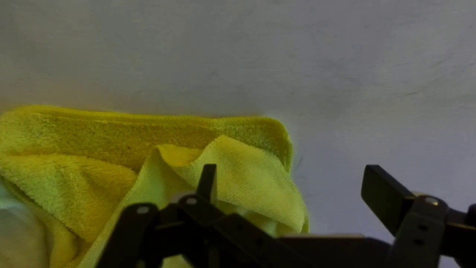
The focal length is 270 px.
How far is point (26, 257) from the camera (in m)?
0.251
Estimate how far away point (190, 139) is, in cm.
21.6
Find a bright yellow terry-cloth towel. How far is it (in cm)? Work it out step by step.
Pixel: (90, 162)
Edges: (7, 187), (293, 184)
Apparent size = √((293 - 7)² + (187 - 184)²) = 286 px
Physical size ≈ 23.1 cm
Depth = focal length · physical size / apparent size = 270 · 23.1 / 286 = 21.8 cm
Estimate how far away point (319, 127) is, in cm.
21.6
